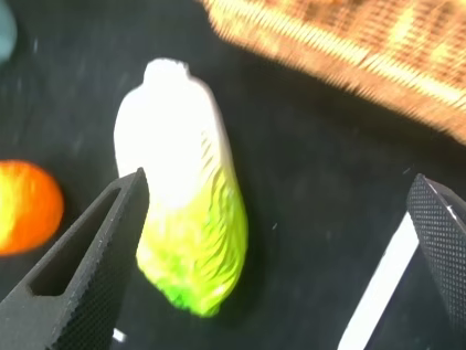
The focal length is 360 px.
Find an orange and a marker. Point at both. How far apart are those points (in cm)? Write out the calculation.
Orange: pixel (4, 200), depth ~ 25.7 cm
Marker: pixel (402, 246), depth ~ 25.8 cm
Gap across the image ~ 28.9 cm
Depth gap = 25.8 - 25.7 = 0.1 cm
Distance = sqrt(gap across the image**2 + depth gap**2) = sqrt(28.9**2 + 0.1**2) = 28.9 cm
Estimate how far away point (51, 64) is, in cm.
31.4
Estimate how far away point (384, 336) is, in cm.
26.2
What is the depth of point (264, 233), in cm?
27.9
